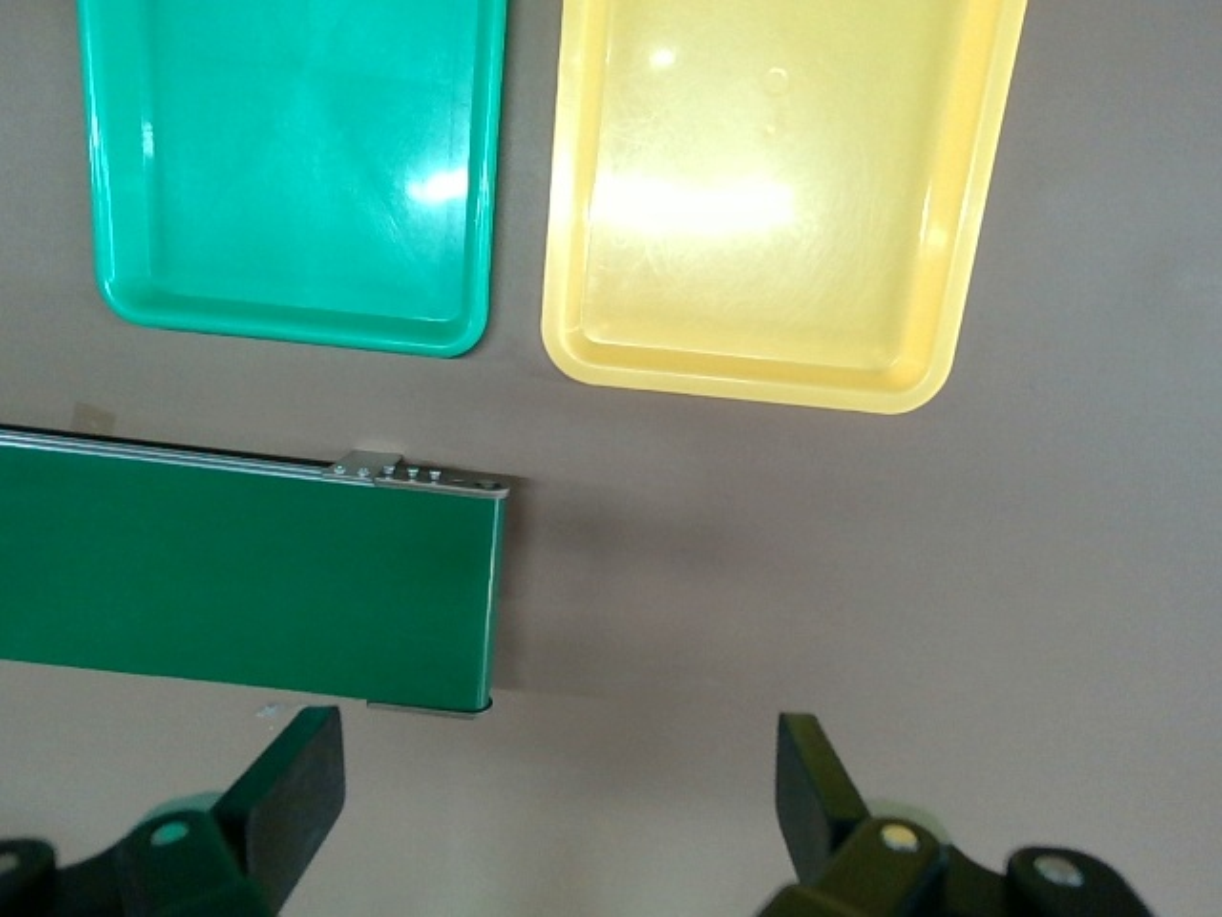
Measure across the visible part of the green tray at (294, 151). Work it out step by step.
Actual size: about 25.1 cm
Edges: (92, 178), (493, 178)
Size in the image = 493 - 92 = 401 px
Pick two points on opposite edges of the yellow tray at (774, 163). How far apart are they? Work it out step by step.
Actual size: about 26.5 cm
Edges: (552, 178), (982, 208)
Size in the image = sqrt((982 - 552)^2 + (208 - 178)^2) = 431 px
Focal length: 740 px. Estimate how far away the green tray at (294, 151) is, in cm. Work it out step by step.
Depth = focal length * actual size / size in the image = 740 * 25.1 / 401 = 46.3 cm
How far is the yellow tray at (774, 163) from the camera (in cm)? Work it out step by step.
Depth = focal length * actual size / size in the image = 740 * 26.5 / 431 = 45.5 cm
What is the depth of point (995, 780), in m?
0.58
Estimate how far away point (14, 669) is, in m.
0.57
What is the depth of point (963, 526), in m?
0.53
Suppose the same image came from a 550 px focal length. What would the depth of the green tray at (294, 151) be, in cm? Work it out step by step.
Depth = focal length * actual size / size in the image = 550 * 25.1 / 401 = 34.4 cm
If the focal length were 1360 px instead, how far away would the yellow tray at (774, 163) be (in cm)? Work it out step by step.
Depth = focal length * actual size / size in the image = 1360 * 26.5 / 431 = 83.6 cm
